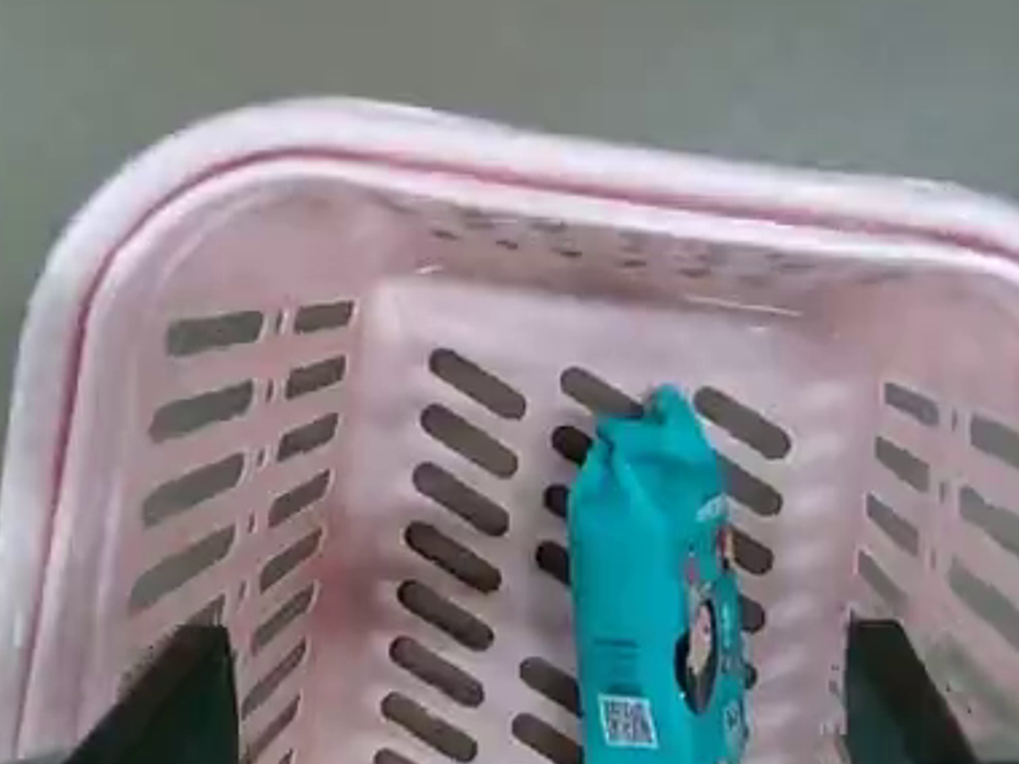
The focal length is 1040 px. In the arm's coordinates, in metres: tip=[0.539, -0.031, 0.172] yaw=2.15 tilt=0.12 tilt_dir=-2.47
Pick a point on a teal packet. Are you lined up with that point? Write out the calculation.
Teal packet: pixel (647, 510)
Spot straight below the gripper: (582, 476)
Gap right in the picture ≈ 0.017 m
Gap up in the picture ≈ -0.009 m
Picture right, in the arm's axes = (cos(yaw), sin(yaw)) = (cos(2.15), sin(2.15)) = (-0.547, 0.837)
Picture up, in the arm's axes = (-sin(yaw), cos(yaw)) = (-0.837, -0.547)
Move = gap right × picture right + gap up × picture up = 0.017 × (-0.547, 0.837) + (-0.009) × (-0.837, -0.547) = (-0.002, 0.019) m
Target = tip + move = (0.539, -0.031) + (-0.002, 0.019) = (0.537, -0.012) m
Distance to move = √((-0.002)² + 0.019²) = 0.019 m
Lined up (within 0.02 m)? 0.019 < 0.02, so yes
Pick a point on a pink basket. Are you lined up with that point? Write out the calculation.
Pink basket: pixel (331, 331)
Spot straight below the gripper: (582, 476)
Gap right in the picture ≈ -0.069 m
Gap up in the picture ≈ 0.038 m
Picture right, in the arm's axes = (cos(yaw), sin(yaw)) = (cos(2.15), sin(2.15)) = (-0.547, 0.837)
Picture up, in the arm's axes = (-sin(yaw), cos(yaw)) = (-0.837, -0.547)
Move = gap right × picture right + gap up × picture up = -0.069 × (-0.547, 0.837) + 0.038 × (-0.837, -0.547) = (0.006, -0.079) m
Target = tip + move = (0.539, -0.031) + (0.006, -0.079) = (0.545, -0.110) m
Distance to move = √(0.006² + (-0.079)²) = 0.079 m
Lined up (within 0.02 m)? 0.079 ≥ 0.02, so no
